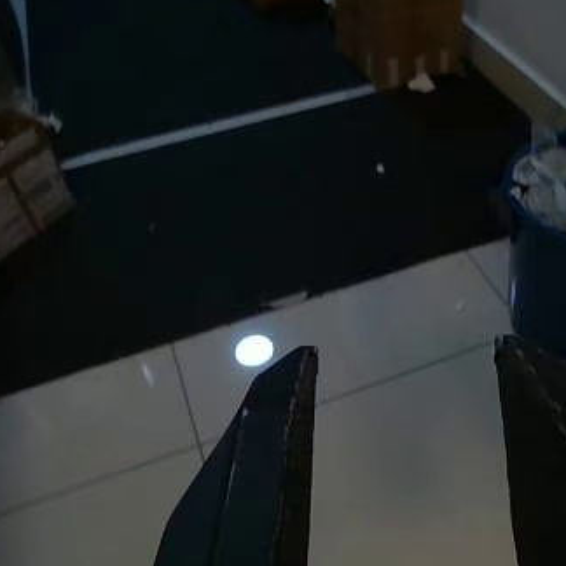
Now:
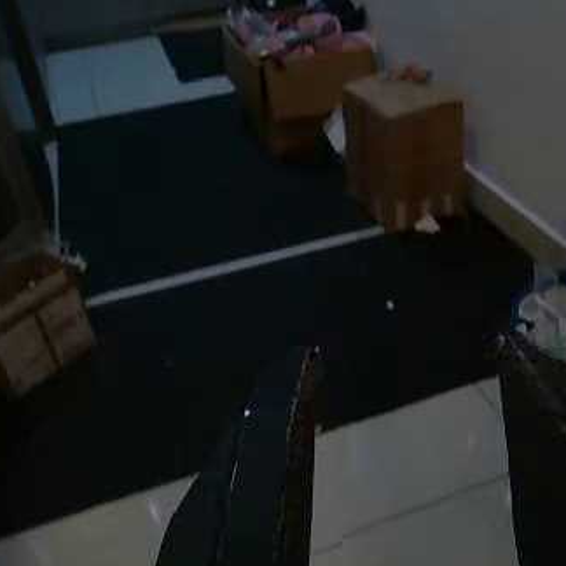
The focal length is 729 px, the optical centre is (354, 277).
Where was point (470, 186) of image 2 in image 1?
[468, 40]
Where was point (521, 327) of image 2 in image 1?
[515, 191]
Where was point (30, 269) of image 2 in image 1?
out of view
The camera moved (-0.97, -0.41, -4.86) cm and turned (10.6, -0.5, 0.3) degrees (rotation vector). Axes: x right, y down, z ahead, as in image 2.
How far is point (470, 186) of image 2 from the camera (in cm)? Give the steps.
Same point in image 1: (468, 40)
Lens distortion: small
With the camera's turn undone = (468, 40) rotated by (-10.6, 0.5, -0.3) degrees = (469, 181)
Parallax in y = 181 - 186 = -5 px, too small to triangulate
Estimated depth ≈ 183.5 cm
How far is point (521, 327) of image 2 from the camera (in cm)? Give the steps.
Same point in image 1: (515, 191)
Lens distortion: small
With the camera's turn undone = (515, 191) rotated by (-10.6, 0.5, -0.3) degrees = (521, 325)
Parallax in y = 325 - 327 = -2 px, too small to triangulate
Estimated depth ≈ 105.6 cm
